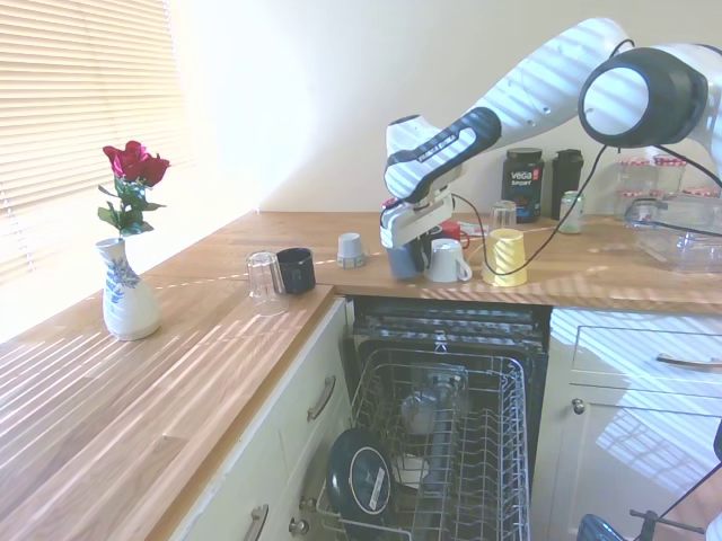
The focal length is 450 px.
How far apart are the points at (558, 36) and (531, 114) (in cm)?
9.8
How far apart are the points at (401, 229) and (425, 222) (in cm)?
7.4
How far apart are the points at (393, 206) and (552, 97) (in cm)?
40.7
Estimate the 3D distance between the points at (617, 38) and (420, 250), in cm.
56.7
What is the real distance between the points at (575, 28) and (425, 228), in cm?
50.7
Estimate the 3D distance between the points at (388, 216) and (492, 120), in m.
0.335
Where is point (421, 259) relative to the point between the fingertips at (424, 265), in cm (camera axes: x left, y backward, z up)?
1.1, 2.1, 1.3
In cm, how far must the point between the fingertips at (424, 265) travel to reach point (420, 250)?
5.7
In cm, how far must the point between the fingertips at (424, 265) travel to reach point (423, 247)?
5.7
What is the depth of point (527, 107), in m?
0.623
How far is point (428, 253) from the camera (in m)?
1.043
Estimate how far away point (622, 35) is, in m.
0.542
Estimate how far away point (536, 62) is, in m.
0.595
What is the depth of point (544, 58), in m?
0.585
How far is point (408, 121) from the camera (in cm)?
86.3
